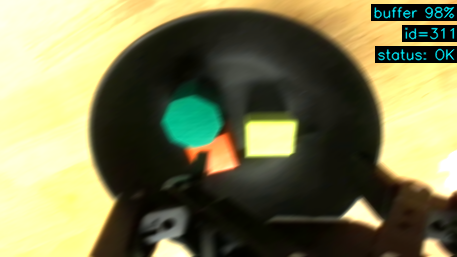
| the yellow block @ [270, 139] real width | 3.5 cm. |
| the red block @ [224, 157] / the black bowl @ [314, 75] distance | 8.7 cm. |
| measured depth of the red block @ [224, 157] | 19.8 cm. |
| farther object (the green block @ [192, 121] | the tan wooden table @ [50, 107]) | The tan wooden table. |
